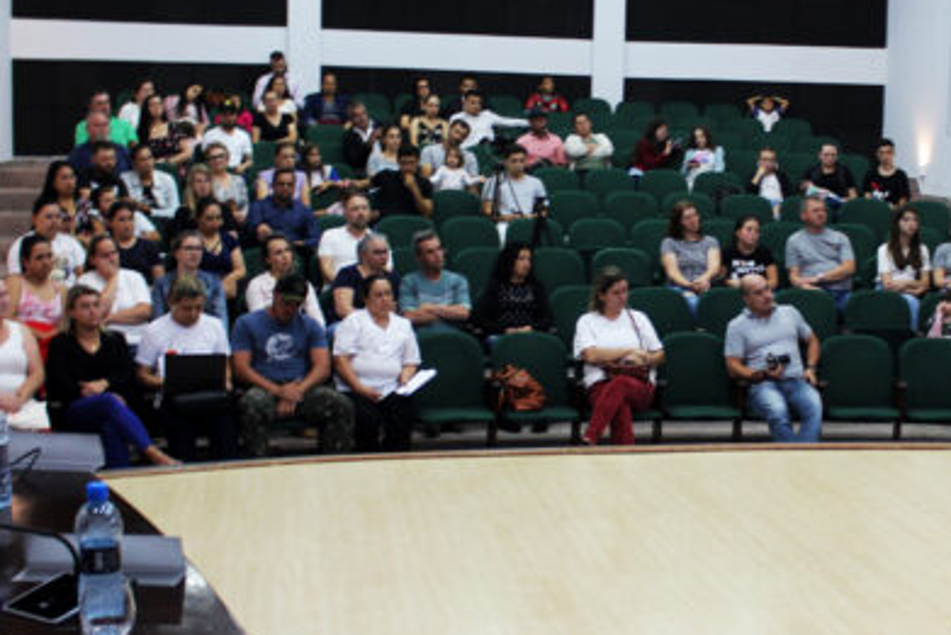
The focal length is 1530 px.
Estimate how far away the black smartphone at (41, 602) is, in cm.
271.5
